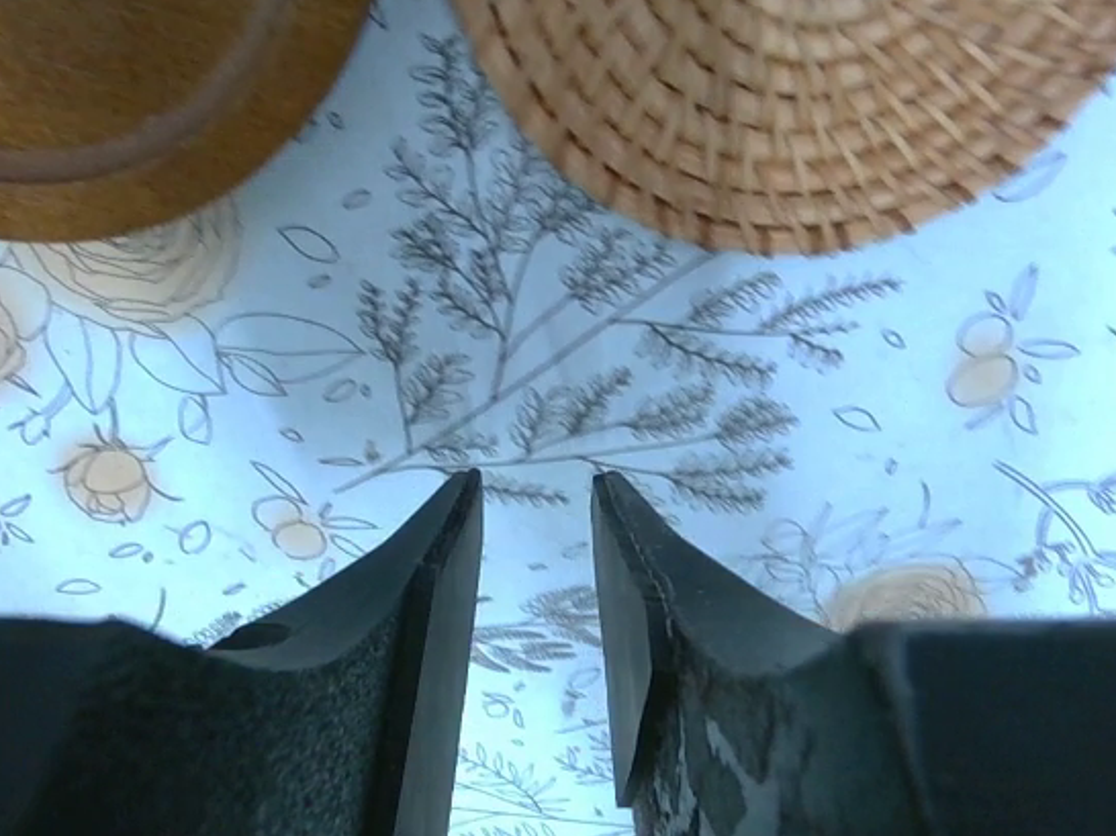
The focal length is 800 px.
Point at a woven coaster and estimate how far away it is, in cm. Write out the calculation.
Location: (800, 56)
Opposite edges: (487, 73), (1110, 73)
Apparent span = 1110 − 487 = 623 px
Physical span ≈ 9.4 cm
Depth = focal length × physical span / apparent span = 800 × 9.4 / 623 = 12.1 cm
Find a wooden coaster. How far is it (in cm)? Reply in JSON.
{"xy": [105, 35], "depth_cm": 10.9}
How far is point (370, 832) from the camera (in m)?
0.067
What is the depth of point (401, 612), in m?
0.083
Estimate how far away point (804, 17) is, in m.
0.113
